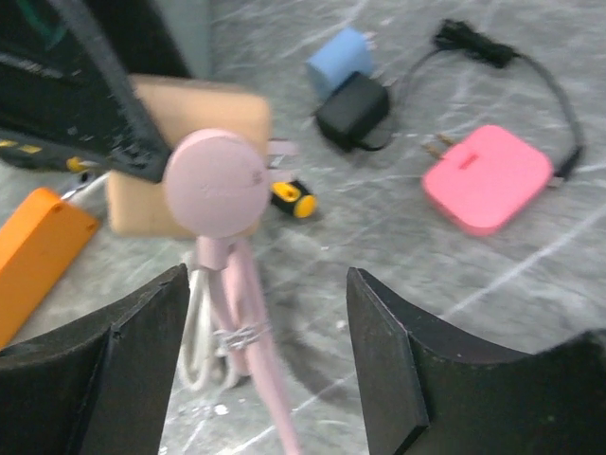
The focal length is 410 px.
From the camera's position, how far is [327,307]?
271 mm

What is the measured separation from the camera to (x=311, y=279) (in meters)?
0.28

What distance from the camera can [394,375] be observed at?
91mm

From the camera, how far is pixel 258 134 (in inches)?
5.82

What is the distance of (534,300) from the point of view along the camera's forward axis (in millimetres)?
242

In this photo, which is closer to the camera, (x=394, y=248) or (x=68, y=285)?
(x=394, y=248)

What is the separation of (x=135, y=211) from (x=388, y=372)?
10.3 cm

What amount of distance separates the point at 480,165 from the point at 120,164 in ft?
0.72

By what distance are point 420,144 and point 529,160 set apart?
0.07 m

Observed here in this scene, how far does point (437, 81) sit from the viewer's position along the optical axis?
31.6cm

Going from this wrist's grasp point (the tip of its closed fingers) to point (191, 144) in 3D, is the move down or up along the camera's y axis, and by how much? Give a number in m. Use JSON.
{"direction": "up", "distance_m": 0.044}

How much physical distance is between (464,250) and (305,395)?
0.440 feet

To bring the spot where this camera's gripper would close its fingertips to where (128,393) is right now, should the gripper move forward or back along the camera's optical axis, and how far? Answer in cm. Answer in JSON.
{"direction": "back", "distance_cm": 5.8}

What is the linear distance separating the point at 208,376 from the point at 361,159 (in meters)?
0.19

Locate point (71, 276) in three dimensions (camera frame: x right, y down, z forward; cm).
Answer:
(-19.5, 4.1, 33.5)

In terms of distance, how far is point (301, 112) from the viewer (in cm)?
33.9

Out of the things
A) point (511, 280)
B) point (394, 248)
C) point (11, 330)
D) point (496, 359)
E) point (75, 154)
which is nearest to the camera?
point (496, 359)

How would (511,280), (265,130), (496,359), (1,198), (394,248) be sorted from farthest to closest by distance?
(1,198) → (394,248) → (511,280) → (265,130) → (496,359)

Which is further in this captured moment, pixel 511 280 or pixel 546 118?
pixel 546 118

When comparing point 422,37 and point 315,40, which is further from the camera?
point 315,40

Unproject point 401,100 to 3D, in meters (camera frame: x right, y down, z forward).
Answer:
(0.075, -0.097, 0.318)

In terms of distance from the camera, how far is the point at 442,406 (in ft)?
0.22

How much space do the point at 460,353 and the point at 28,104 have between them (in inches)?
5.31

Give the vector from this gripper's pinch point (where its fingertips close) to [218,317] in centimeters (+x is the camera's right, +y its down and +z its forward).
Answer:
(-2.2, 1.8, 1.8)

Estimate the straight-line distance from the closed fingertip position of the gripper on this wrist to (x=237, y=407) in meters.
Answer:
0.15

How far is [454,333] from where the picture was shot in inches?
3.47

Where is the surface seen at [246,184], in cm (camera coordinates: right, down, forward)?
(-1.9, -1.4, 13.7)
